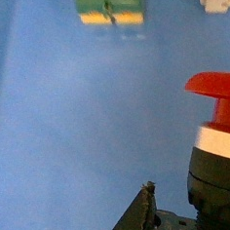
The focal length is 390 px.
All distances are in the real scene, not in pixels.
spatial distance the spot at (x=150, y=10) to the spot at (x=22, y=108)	4.4 inches
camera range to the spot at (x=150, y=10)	11.0 inches
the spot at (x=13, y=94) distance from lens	10.6 inches
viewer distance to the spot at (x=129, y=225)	3.3 inches
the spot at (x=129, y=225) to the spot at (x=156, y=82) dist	7.3 inches
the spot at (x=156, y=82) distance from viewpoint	10.3 inches
